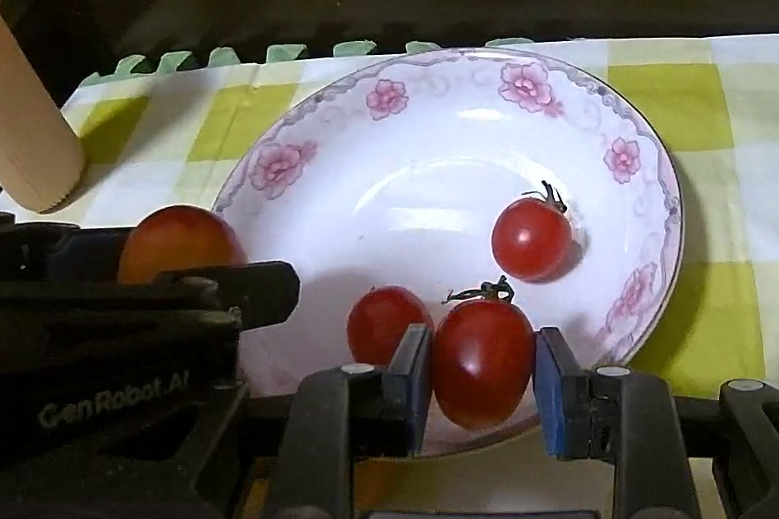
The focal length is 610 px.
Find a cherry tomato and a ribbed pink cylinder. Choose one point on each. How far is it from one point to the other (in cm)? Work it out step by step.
Cherry tomato: at (384, 312), depth ≈ 18.9 cm
Ribbed pink cylinder: at (33, 164), depth ≈ 26.8 cm
Offset in the image plane ≈ 22.0 cm
Depth offset = 26.8 - 18.9 = 7.9 cm
Distance = sqrt(offset in the image plane^2 + depth offset^2) = sqrt(22.0^2 + 7.9^2) = 23.4 cm
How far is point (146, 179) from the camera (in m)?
0.296
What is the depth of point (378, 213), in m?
0.250
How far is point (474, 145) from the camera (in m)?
0.262
